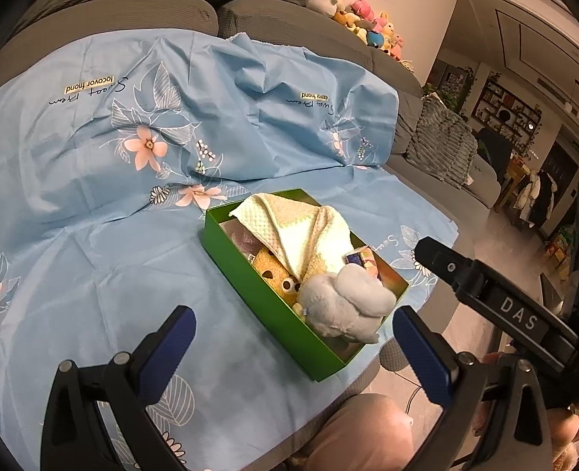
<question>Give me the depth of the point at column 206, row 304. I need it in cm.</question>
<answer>30.9</answer>
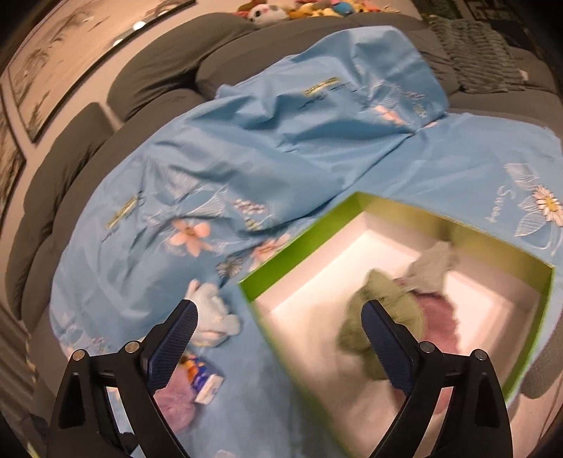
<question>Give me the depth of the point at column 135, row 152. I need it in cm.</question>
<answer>41.1</answer>
